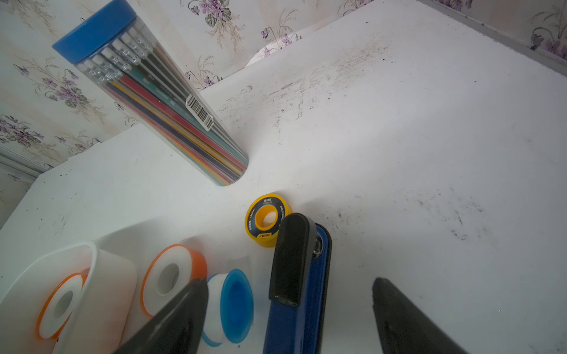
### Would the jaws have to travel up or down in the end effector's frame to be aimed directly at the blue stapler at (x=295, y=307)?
down

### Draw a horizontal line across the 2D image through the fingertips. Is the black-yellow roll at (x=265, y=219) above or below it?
above

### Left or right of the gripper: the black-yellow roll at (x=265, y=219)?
left

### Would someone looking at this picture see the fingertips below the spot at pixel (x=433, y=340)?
no

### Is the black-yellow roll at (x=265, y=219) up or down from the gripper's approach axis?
down

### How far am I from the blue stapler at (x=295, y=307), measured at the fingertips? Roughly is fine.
approx. 6 cm

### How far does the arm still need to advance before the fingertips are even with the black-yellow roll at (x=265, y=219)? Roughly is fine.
approx. 13 cm

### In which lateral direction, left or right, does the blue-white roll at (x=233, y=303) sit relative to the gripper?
left

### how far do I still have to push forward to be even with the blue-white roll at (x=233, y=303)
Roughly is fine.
approx. 5 cm

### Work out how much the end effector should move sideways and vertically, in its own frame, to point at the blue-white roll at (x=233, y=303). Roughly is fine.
5 cm left; 8 cm down

